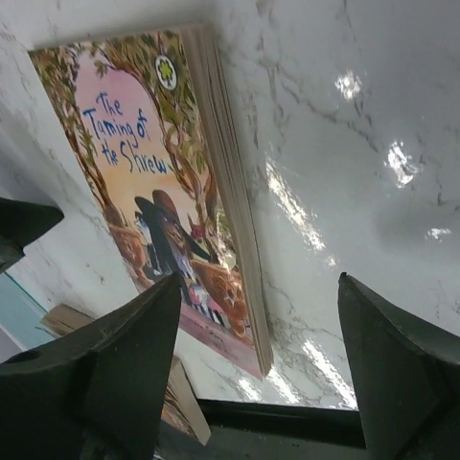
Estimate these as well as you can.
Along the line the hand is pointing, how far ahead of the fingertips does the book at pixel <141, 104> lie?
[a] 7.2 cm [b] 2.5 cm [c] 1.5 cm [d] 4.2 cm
[a] 7.2 cm
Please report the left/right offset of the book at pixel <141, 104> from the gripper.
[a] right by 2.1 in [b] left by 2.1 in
[b] left by 2.1 in
